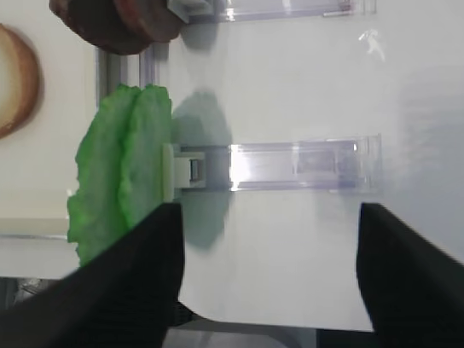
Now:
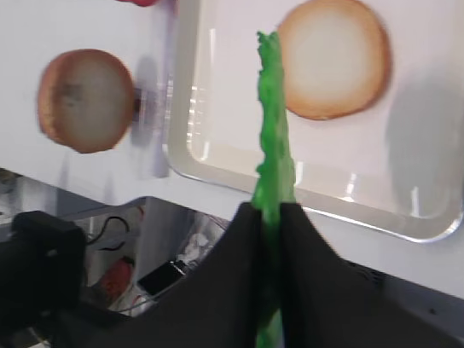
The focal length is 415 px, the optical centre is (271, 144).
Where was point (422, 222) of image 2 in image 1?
hidden
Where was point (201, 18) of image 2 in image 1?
out of view
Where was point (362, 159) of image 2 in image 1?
[29, 173]
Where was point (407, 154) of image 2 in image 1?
[66, 160]
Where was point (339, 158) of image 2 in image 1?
[8, 177]
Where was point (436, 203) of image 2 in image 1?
hidden
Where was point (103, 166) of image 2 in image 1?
out of view
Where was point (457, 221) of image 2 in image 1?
hidden
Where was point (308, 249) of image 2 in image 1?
on the gripper
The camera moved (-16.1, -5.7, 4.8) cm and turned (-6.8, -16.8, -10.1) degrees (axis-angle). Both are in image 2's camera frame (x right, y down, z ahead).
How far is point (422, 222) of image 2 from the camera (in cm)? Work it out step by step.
In image 1: hidden, so can't triangulate
Depth by eye ≈ 31.2 cm
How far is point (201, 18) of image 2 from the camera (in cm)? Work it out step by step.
In image 1: out of view, so can't triangulate
Depth by eye ≈ 38.5 cm
